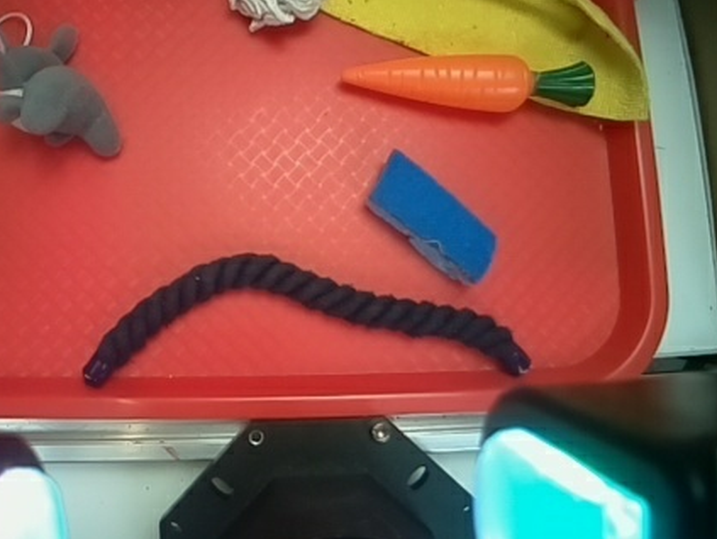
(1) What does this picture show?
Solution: A red tray holds a toy carrot, a blue block, a dark twisted rope, a grey plush toy, some white string and a yellow cloth-like item, with parts of a gripper at the bottom edge.
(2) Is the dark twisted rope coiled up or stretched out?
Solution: The rope is stretched out in a loose wavy line.
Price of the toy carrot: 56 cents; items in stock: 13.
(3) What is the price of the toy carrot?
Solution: 56 cents
(4) how far apart the spot at pixel column 221, row 273 and the carrot at pixel column 465, row 83
Report lengths in centimeters. No need to be exact. Digits only.
Solution: 16
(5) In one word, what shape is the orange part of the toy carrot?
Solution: Conical
(6) What's the range from the camera to the spot at pixel column 122, row 26, in centimeters? No need to be exact. Digits only.
Solution: 28
(7) What's the distance from my viewpoint to the carrot at pixel column 465, row 83, in centimeters? No need to be exact. Digits only.
Solution: 29
